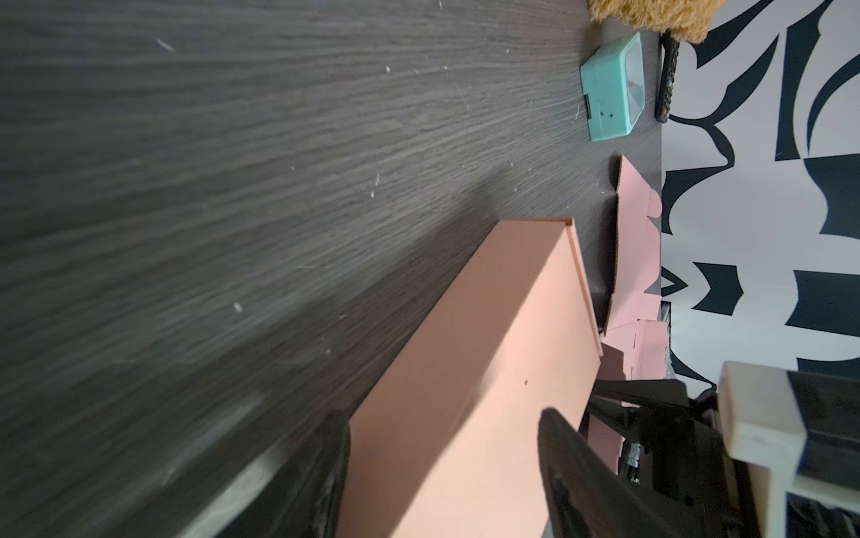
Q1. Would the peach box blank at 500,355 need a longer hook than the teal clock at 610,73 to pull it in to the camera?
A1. No

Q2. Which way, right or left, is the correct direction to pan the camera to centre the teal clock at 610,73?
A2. Right

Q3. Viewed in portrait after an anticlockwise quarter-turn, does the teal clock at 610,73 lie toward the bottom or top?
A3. Top

